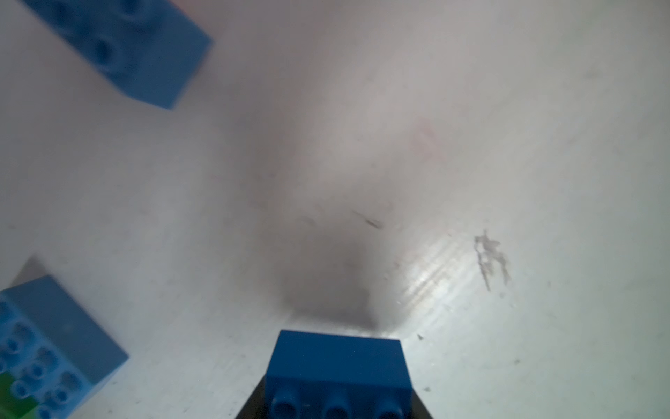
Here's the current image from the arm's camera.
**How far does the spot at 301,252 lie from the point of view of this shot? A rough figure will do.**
12 cm

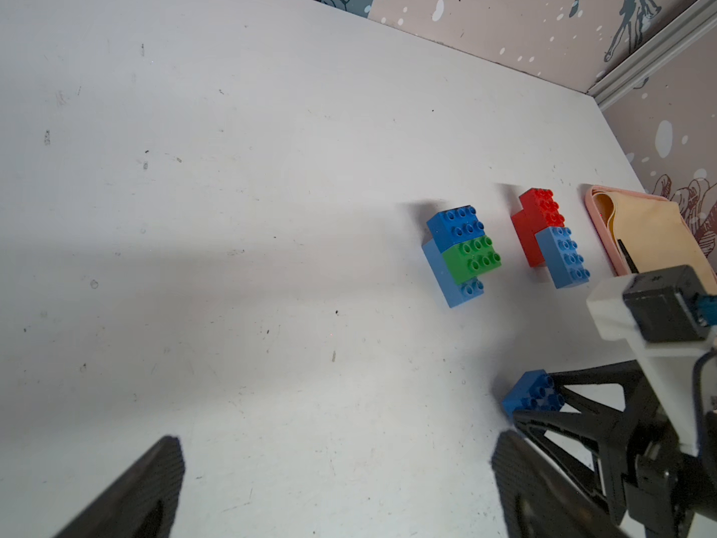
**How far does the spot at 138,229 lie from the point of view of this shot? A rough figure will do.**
23 cm

